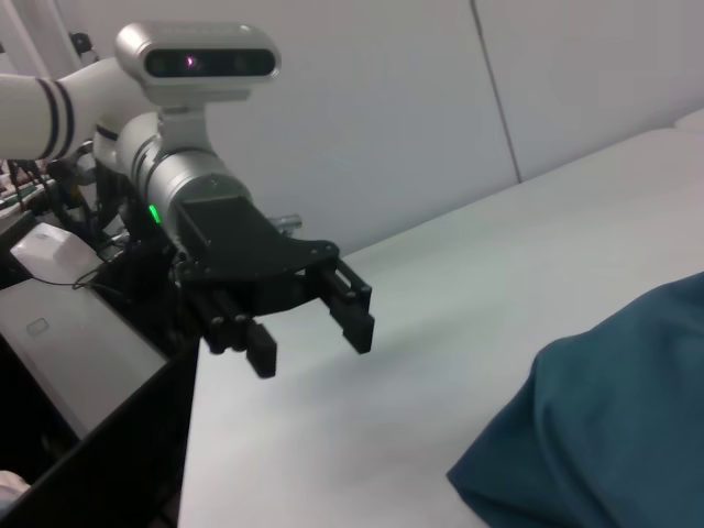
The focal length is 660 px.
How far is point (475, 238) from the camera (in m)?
0.696
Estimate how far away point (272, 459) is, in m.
0.457
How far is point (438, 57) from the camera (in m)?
0.761
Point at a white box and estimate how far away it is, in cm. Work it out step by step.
Location: (50, 251)
Endpoints: (32, 231), (77, 277)
Size in the image = √((77 - 32)² + (277 - 231)²) = 64 px
True size ≈ 16.1 cm
Distance = focal length × true size / size in the image = 660 × 16.1 / 64 = 166.0 cm
